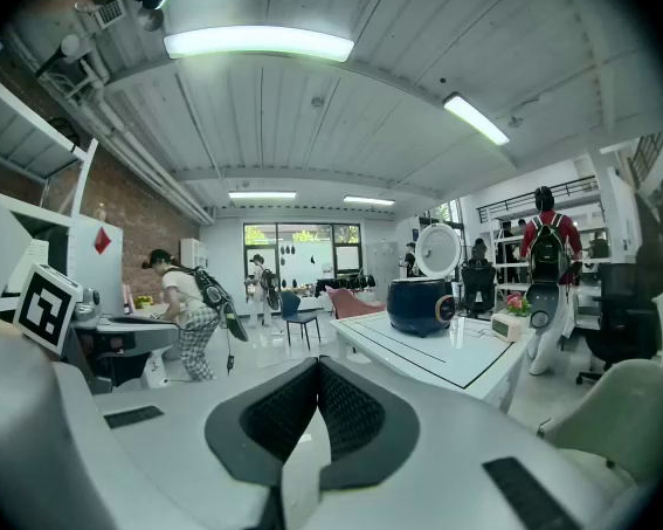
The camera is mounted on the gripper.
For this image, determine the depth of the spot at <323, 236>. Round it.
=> 15 feet
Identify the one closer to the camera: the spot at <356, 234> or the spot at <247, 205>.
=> The spot at <247, 205>
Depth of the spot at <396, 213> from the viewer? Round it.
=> 16 feet
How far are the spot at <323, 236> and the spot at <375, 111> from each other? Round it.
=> 11 feet
